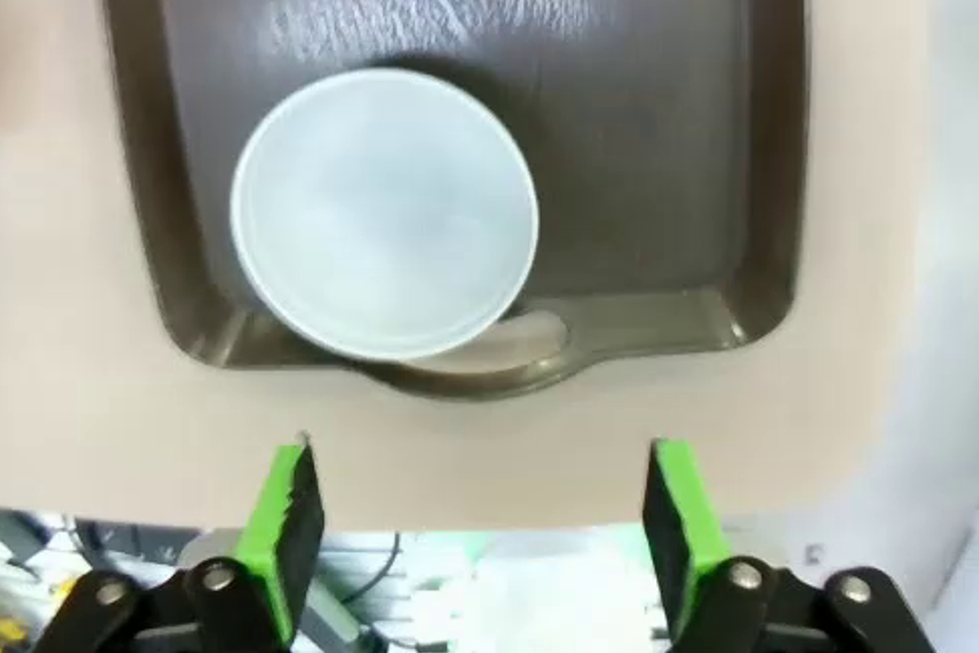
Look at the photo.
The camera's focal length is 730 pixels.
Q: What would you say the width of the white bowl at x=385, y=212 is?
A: 11.8cm
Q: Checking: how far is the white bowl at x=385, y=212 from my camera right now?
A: 30.9cm
